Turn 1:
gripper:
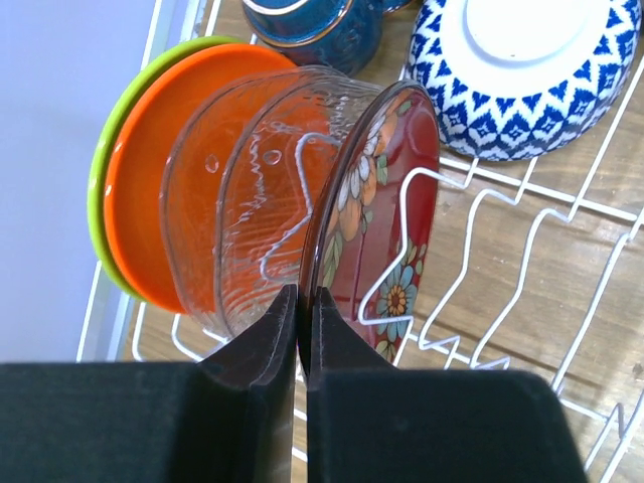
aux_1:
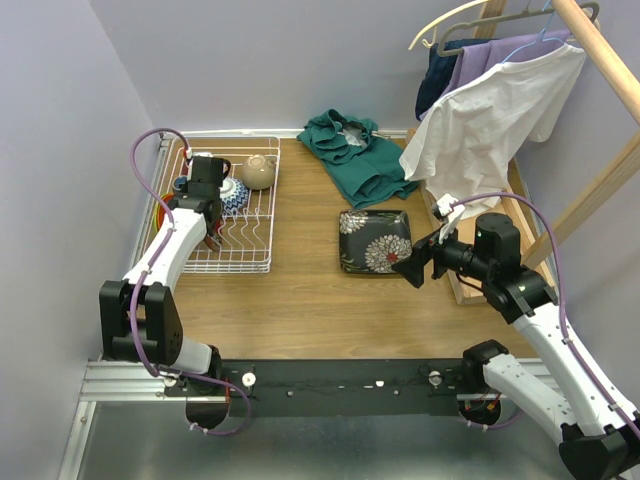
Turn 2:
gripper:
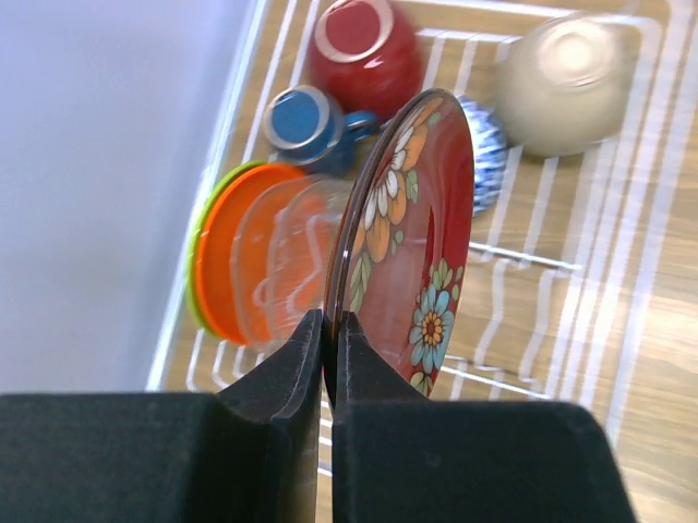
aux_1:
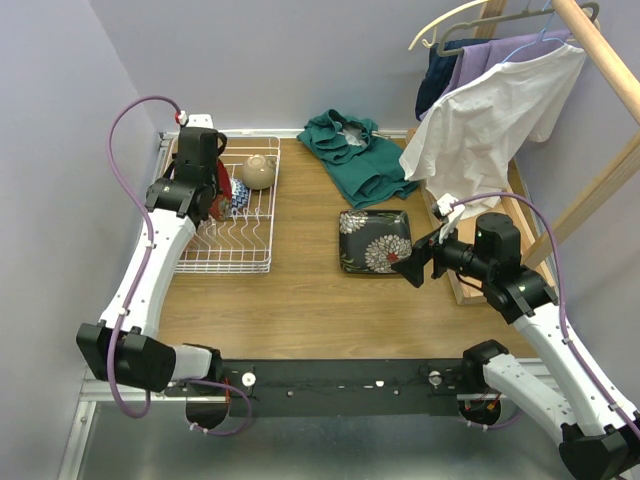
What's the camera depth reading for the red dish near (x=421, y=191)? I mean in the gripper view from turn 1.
23 cm
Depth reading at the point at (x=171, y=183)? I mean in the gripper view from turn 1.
16 cm
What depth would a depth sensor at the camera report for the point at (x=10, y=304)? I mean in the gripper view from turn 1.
29 cm
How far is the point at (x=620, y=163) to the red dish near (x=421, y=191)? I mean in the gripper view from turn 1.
12 cm
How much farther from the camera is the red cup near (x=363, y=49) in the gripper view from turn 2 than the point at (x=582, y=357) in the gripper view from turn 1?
10 cm
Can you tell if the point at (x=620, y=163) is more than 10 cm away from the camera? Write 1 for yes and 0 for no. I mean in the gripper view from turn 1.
1
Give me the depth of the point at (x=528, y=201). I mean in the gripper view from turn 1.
24 cm
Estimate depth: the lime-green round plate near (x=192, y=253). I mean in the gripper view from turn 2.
29 cm
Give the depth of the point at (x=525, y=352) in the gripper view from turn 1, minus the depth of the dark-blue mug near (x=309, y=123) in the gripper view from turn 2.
-8 cm
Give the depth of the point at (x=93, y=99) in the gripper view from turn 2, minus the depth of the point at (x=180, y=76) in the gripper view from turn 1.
18 cm
